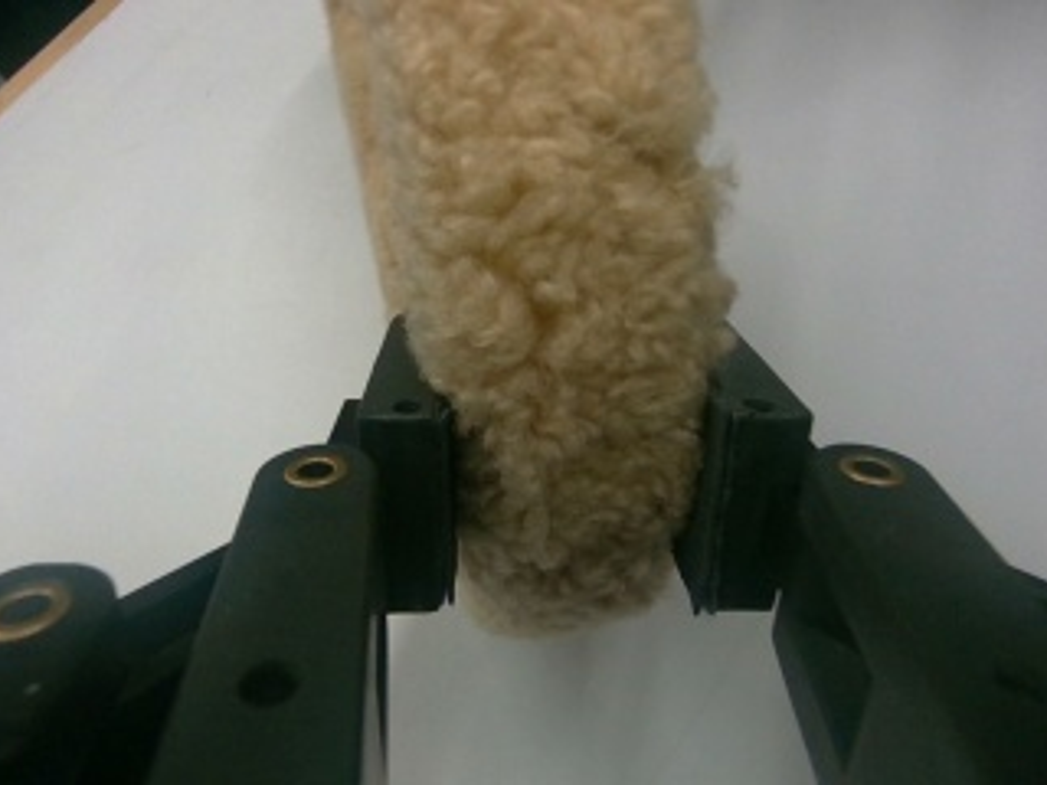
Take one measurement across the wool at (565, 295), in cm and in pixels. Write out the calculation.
Real size ≈ 3.8 cm
Opposite edges: (407, 323), (716, 269)
Size in the image = sqrt((716 - 407)^2 + (323 - 269)^2) = 314 px
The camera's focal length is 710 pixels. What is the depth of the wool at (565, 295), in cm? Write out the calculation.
Distance from the camera = focal length * real size / size in the image = 710 * 3.8 / 314 = 8.6 cm
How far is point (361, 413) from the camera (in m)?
0.084
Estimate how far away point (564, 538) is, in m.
0.093
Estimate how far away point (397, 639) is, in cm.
15.5
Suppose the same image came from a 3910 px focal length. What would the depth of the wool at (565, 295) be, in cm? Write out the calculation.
Distance from the camera = focal length * real size / size in the image = 3910 * 3.8 / 314 = 47.3 cm
